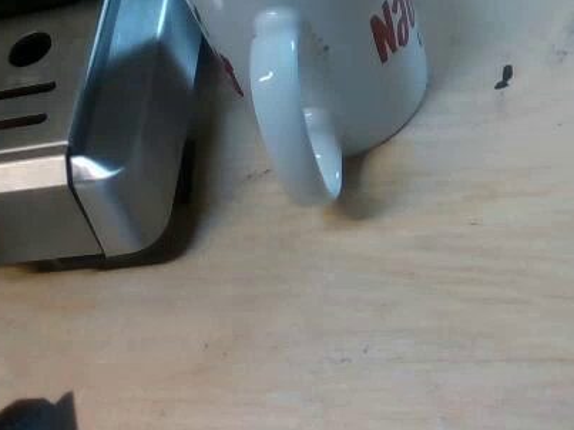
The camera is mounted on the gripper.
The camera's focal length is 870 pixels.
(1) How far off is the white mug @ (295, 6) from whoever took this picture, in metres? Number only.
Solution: 0.291
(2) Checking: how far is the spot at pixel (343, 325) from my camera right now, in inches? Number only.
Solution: 12.3
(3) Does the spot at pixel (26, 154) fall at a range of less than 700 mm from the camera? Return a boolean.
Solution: true
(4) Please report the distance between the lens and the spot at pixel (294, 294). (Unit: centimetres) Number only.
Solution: 32.7
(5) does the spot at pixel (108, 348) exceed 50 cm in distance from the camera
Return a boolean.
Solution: false
